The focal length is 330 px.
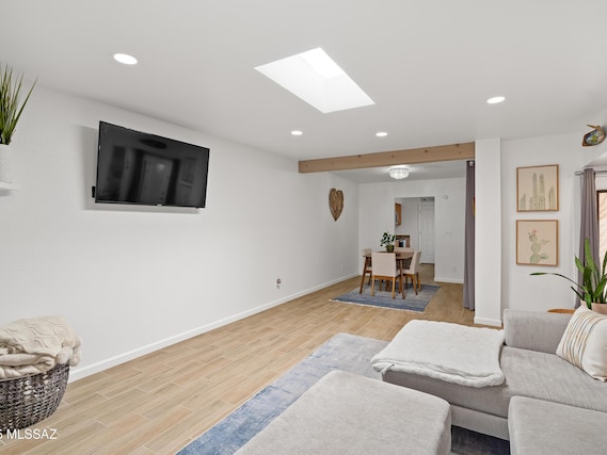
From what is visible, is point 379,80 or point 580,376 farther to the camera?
point 379,80

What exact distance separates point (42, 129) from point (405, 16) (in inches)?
107

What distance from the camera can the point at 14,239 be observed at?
238 centimetres

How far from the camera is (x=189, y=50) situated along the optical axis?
2.04 metres

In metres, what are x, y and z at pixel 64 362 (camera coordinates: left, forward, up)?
(1.61, 2.21, -0.91)

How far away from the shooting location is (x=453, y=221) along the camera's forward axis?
7.57m

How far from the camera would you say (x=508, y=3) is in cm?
158

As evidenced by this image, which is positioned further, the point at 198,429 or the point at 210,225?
the point at 210,225

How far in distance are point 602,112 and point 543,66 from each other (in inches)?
59.1

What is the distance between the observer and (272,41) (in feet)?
6.32

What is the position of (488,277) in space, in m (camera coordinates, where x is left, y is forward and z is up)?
(-2.36, 4.17, -0.64)

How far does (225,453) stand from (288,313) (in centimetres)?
293

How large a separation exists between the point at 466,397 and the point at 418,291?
4.63 m

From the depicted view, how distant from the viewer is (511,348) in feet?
7.49

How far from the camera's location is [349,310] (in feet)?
16.2

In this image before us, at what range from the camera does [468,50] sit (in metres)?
2.01

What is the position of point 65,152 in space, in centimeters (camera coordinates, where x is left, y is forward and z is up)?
(194, 268, 61)

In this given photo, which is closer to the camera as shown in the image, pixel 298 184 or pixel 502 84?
pixel 502 84

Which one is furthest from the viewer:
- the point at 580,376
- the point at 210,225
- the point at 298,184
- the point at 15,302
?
the point at 298,184

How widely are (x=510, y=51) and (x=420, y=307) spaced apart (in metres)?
3.90

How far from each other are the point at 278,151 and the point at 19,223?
3.26m

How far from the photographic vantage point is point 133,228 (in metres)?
3.19

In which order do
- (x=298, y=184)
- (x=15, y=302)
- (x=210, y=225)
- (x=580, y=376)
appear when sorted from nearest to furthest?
(x=580, y=376) < (x=15, y=302) < (x=210, y=225) < (x=298, y=184)
